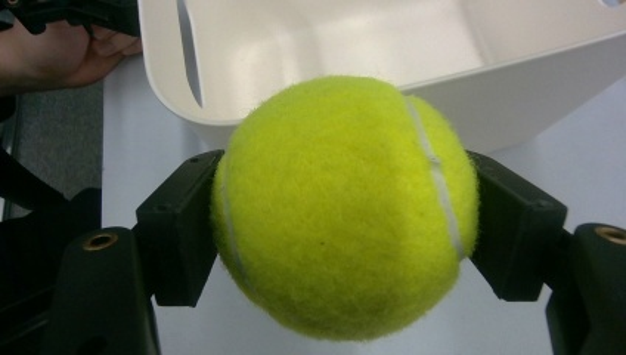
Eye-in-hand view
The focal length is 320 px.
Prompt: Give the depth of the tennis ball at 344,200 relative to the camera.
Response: I'd estimate 7.2 cm.

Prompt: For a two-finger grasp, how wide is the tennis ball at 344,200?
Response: I'd say 6.6 cm.

